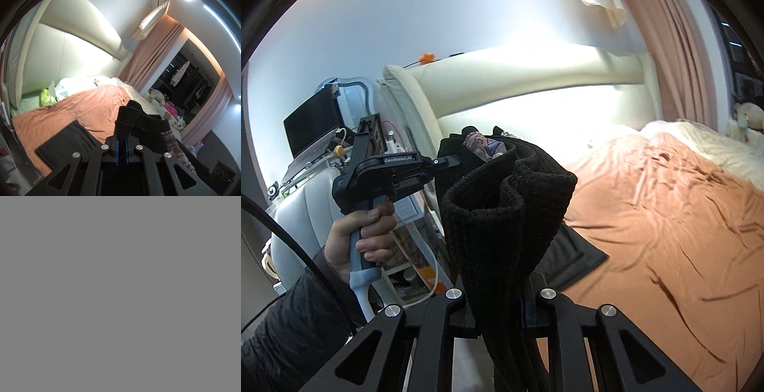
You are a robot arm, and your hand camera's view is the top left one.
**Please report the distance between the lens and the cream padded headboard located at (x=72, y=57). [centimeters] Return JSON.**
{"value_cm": 48.0}

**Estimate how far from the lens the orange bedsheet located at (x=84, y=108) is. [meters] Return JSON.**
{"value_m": 0.505}

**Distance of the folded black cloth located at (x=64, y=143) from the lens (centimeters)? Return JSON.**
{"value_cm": 29.6}

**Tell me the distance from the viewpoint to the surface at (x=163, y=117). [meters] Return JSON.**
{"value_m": 1.734}

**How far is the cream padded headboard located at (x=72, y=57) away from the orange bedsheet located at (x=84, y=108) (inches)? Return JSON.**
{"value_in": 13.6}

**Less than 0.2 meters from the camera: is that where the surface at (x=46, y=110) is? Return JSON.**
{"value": false}

